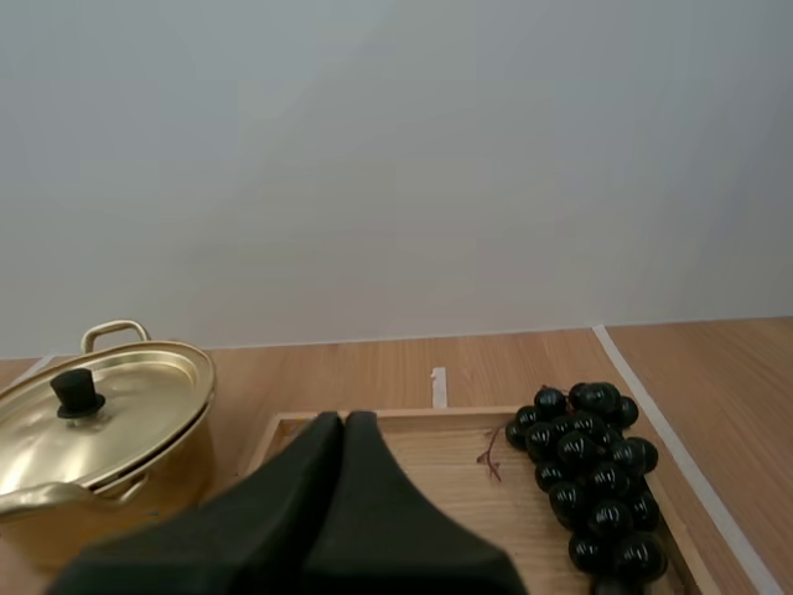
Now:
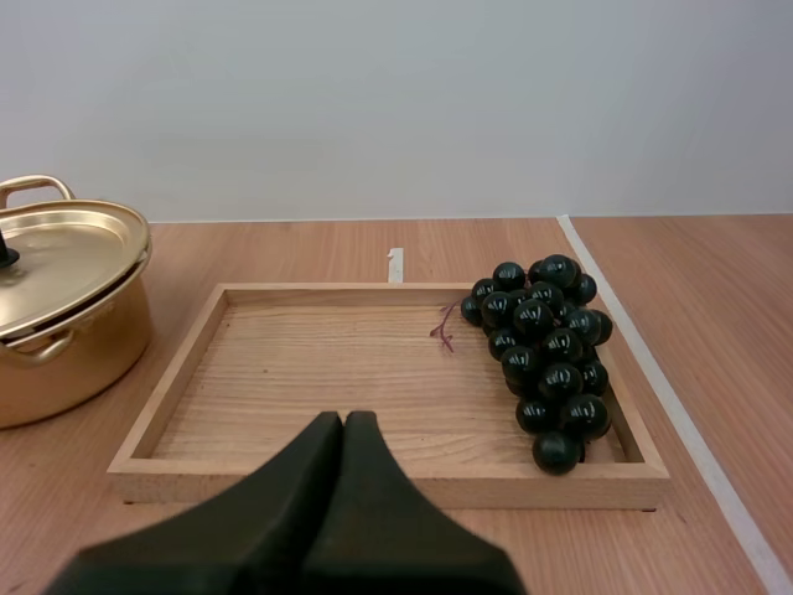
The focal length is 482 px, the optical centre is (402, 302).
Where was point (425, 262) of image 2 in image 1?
[467, 381]
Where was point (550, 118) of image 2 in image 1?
[577, 240]
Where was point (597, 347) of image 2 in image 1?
[646, 475]
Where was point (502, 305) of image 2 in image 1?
[545, 437]
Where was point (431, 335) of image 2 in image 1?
[478, 461]
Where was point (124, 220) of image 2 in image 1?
[193, 359]
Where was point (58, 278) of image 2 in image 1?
[138, 421]
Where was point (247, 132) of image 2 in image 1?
[298, 267]
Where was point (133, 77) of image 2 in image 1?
[202, 228]
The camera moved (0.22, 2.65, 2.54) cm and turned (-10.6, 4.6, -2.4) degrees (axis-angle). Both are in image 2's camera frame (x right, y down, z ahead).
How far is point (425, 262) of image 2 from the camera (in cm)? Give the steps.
Match in image 1: (467, 381)
Lens distortion: small
Without the rotation = (467, 381) rotated by (10.6, -4.6, 2.4) degrees = (426, 293)
Disparity in y = 293 - 262 = 31 px
Pixels from centre = 293 - 302 = -9 px
Depth = (focal length * move down - pixels from centre * move ahead) / disparity = (482 * 2.65 - (-9) * 2.54) / 31 = (1277.3 - (-22.86)) / 31 = 1300.16 / 31 = 41.9 cm
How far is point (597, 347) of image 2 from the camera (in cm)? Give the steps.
Match in image 1: (646, 475)
Lens distortion: small
Without the rotation = (646, 475) rotated by (10.6, -4.6, 2.4) degrees = (584, 384)
Disparity in y = 384 - 347 = 37 px
Pixels from centre = 384 - 302 = 82 px
Depth = (focal length * move down - pixels from centre * move ahead) / disparity = (482 * 2.65 - 82 * 2.54) / 37 = (1277.3 - 208.28) / 37 = 1069.02 / 37 = 28.9 cm
